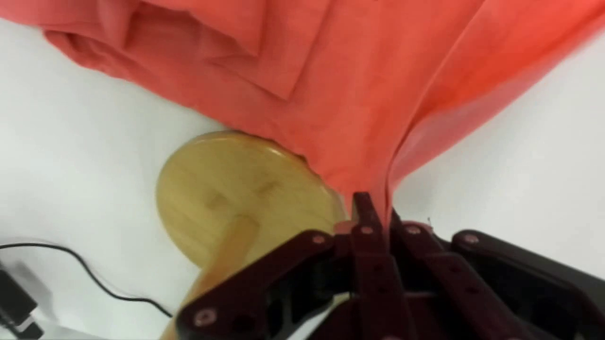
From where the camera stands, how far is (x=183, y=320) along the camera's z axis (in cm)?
8.4

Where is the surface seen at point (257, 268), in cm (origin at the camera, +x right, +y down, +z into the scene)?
(-1.4, 2.9, 10.4)

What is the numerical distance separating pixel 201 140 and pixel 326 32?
120mm

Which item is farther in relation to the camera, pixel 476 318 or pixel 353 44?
pixel 353 44

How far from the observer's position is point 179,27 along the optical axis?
220 mm

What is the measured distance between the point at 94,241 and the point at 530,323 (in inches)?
15.29

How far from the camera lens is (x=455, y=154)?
0.234 metres

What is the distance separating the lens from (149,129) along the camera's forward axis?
275mm

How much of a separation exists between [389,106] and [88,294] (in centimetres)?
42.1

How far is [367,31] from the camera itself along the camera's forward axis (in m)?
0.202

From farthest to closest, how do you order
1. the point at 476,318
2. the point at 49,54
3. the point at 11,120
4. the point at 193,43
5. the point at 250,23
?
1. the point at 11,120
2. the point at 49,54
3. the point at 193,43
4. the point at 250,23
5. the point at 476,318

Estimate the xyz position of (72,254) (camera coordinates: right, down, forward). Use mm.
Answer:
(-254, 91, 381)

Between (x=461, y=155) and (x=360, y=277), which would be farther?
(x=461, y=155)

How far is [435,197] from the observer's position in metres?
0.255

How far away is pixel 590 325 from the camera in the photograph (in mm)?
88

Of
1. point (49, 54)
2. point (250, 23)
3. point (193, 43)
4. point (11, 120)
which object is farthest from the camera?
point (11, 120)

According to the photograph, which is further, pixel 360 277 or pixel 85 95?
pixel 85 95

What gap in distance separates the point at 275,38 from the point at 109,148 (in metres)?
0.180

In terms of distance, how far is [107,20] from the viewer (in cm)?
21.2

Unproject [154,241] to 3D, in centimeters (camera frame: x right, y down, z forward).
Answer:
(-14.9, 7.0, 34.6)

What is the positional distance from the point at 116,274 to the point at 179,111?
0.235 m

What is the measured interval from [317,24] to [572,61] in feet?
0.470

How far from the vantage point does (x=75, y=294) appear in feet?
1.399
